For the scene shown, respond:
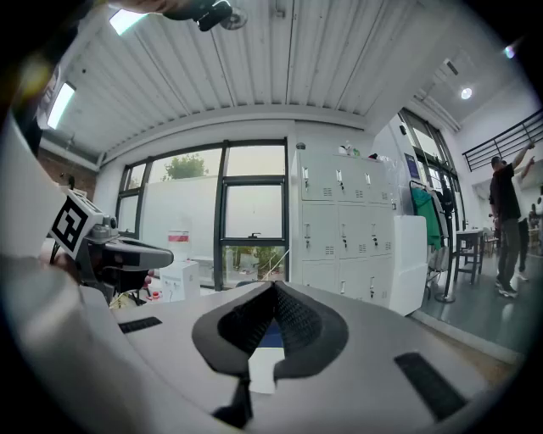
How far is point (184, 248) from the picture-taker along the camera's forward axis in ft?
3.69

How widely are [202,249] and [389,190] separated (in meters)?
2.39

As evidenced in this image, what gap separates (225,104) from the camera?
150.7cm

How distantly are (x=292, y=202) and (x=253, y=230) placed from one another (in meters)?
0.69

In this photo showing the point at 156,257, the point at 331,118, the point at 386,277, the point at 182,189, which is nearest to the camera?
the point at 156,257

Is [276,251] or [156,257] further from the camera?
[276,251]

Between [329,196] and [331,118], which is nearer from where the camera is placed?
[329,196]

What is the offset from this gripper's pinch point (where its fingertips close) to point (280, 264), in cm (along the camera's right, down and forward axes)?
(9.8, 59.0, 165.3)

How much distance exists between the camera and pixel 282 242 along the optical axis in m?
1.68

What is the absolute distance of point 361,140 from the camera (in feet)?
5.32

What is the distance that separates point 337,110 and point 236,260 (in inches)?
109.29

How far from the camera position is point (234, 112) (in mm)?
1531

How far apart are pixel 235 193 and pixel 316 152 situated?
1.23 meters

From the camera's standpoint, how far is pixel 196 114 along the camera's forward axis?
153.9cm

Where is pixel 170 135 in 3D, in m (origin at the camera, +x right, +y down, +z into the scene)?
(-1.795, -1.460, 1.642)

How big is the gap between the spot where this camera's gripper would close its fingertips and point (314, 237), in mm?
899

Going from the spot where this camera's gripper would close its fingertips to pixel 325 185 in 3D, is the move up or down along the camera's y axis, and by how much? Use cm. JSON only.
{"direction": "up", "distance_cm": 32.9}

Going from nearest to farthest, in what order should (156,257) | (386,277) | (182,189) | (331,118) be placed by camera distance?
(156,257), (386,277), (331,118), (182,189)

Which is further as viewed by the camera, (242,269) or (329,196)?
(242,269)

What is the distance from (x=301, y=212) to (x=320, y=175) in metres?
0.36

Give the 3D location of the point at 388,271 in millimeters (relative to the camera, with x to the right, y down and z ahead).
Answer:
(1042, 484, 892)

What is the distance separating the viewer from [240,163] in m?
1.91

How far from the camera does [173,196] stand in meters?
1.81

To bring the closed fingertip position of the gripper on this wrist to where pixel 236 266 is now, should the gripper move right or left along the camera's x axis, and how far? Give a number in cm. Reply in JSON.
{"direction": "left", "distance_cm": 53.6}

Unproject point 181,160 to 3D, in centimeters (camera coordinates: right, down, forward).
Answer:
(-168.1, -106.5, 193.6)

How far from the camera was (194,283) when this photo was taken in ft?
3.79

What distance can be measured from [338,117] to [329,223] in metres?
1.76
